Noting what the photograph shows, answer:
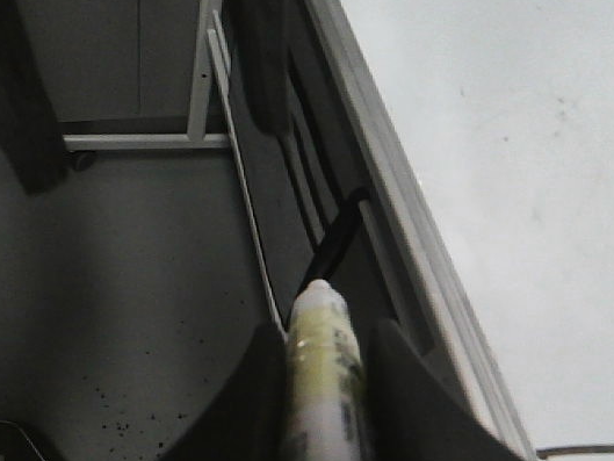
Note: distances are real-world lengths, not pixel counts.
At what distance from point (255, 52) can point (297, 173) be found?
480mm

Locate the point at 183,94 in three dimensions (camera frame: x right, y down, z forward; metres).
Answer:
(-0.252, -0.278, 1.169)

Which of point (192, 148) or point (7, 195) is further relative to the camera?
point (192, 148)

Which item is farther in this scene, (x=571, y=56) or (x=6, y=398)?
(x=6, y=398)

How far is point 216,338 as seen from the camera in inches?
44.84

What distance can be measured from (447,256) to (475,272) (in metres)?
0.02

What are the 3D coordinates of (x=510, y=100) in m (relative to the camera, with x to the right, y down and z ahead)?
(0.111, -0.071, 0.306)

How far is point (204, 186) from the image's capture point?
1.32m

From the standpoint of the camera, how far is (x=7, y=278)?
1104 mm

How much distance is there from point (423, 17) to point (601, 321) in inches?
8.26

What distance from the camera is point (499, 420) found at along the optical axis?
25.6cm

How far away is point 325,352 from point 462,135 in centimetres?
23.8

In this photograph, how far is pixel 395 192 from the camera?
1.056ft

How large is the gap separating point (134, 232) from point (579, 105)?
1.06 metres

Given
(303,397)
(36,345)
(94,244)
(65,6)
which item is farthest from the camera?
(94,244)

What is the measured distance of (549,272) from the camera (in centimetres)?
26.7

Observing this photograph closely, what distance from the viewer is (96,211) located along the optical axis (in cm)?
122.5

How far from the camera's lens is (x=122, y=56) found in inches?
41.28

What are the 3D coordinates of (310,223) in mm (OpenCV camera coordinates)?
(4, -7, 573)

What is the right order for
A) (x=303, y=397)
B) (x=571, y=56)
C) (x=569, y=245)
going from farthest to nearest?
(x=571, y=56) > (x=569, y=245) > (x=303, y=397)

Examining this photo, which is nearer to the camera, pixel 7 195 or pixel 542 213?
pixel 542 213

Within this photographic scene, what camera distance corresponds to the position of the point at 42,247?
1.16 m

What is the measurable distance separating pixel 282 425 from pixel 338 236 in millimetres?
430
